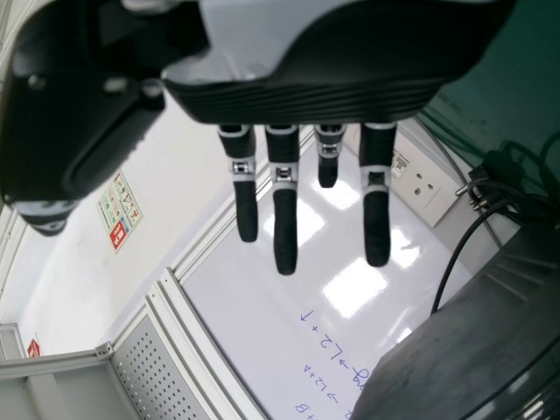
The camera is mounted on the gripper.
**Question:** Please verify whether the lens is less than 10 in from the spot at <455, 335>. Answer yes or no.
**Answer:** Yes.

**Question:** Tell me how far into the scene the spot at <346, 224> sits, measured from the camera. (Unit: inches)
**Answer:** About 12.4 in.

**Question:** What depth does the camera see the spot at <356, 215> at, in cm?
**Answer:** About 31.0 cm.

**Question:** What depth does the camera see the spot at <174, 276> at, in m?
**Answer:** About 0.395 m.

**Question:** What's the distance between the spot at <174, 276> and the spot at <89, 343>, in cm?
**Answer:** About 27.2 cm.

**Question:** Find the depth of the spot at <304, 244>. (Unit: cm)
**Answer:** About 33.0 cm.

